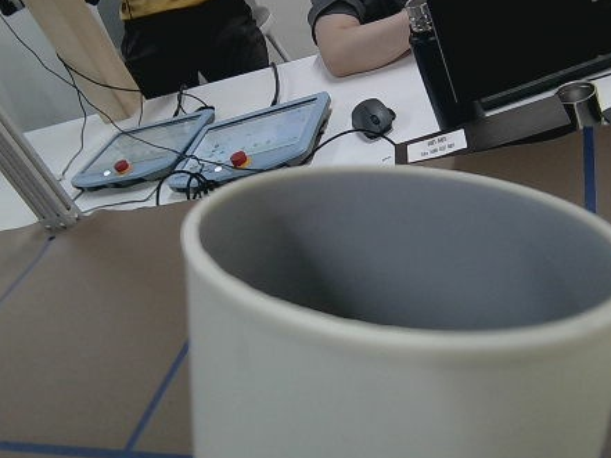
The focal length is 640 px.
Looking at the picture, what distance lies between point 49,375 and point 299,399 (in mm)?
735

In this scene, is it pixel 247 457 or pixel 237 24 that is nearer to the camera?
pixel 247 457

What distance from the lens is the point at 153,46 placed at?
6.302 ft

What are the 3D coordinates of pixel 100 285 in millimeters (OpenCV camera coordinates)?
(-271, 75, 864)

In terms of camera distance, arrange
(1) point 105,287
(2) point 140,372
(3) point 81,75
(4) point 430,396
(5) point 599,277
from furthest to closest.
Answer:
(3) point 81,75 → (1) point 105,287 → (2) point 140,372 → (5) point 599,277 → (4) point 430,396

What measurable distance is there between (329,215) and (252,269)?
0.023 metres

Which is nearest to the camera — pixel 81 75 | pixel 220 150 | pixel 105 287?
pixel 105 287

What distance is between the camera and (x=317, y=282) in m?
0.163

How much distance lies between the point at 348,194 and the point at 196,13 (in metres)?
1.863

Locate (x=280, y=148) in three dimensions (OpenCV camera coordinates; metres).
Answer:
(-0.044, -0.143, 1.130)

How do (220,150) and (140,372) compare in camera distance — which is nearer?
(140,372)

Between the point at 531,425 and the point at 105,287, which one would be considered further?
the point at 105,287

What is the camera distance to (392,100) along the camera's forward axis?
116.0 centimetres

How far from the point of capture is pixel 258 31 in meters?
1.960

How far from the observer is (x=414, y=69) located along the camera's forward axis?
121.9 cm

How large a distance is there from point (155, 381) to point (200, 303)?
23.42 inches

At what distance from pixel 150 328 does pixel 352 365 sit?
0.686 metres

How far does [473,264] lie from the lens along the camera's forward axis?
148 mm

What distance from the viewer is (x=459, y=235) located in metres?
0.148

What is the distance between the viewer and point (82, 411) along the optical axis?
67.8 cm

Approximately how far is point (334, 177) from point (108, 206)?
1.229 metres

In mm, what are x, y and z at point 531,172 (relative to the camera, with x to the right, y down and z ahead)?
(240, -60, 671)

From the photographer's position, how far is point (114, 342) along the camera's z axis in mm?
751
